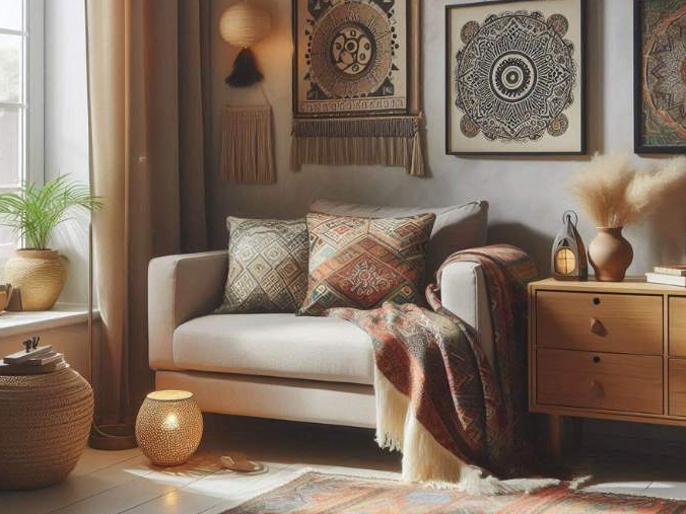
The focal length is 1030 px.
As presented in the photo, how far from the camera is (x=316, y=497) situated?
2.93m

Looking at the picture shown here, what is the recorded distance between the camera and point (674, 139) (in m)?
3.47

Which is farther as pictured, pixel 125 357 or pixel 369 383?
pixel 125 357

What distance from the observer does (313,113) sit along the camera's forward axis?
163 inches

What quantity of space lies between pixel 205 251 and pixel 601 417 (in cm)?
175

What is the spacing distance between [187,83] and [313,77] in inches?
20.7

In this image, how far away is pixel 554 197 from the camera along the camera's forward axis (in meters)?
3.70

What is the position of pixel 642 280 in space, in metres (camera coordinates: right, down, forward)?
(0.97, 0.08, 3.34)

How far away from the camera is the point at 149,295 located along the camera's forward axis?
3.53 meters

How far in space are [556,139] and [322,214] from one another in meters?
0.89

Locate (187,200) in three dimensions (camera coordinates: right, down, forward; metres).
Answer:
(-0.64, -0.23, 4.23)

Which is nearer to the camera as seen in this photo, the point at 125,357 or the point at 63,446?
the point at 63,446

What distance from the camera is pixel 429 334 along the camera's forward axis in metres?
3.09

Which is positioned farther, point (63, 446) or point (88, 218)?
point (88, 218)

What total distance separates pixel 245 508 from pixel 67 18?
208 centimetres

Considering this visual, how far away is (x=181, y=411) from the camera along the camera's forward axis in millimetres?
3235

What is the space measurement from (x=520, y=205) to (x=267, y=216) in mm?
1077

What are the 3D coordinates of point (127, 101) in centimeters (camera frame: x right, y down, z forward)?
(-79, -57, 376)

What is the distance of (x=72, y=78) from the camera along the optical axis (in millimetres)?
3901

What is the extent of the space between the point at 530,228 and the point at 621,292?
2.19 ft

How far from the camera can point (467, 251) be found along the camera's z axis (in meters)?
3.30
